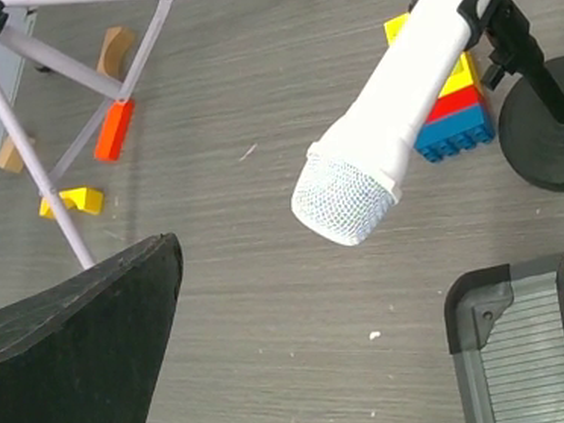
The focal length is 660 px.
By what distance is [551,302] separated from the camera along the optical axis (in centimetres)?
37.2

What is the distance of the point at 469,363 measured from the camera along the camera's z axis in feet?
1.301

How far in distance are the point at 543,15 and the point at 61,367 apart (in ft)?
1.782

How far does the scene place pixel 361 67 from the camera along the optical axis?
63.8 centimetres

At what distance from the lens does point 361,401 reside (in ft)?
1.801

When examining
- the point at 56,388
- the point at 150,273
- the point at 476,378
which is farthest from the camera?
the point at 476,378

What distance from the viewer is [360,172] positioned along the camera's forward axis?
0.296 meters

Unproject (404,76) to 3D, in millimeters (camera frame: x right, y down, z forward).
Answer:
(60, -66, 311)

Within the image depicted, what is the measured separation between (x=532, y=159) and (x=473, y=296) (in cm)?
15.8

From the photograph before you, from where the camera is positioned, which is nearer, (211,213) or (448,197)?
(448,197)

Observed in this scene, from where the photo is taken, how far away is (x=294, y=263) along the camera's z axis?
623mm

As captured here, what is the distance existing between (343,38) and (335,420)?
36.7cm

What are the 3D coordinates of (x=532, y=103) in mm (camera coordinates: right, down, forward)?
(205, -88, 509)

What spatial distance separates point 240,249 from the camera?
666 millimetres

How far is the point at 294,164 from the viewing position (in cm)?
65.3

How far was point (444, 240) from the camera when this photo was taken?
0.541 meters

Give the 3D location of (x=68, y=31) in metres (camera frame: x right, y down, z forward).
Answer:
(-0.291, -0.251, 0.944)

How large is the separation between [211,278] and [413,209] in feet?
0.736

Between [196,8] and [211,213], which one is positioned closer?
[211,213]

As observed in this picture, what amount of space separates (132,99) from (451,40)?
0.572 meters

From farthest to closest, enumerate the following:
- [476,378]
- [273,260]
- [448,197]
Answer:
[273,260] > [448,197] > [476,378]

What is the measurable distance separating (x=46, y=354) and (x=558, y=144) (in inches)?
18.48

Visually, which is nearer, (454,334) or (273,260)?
(454,334)
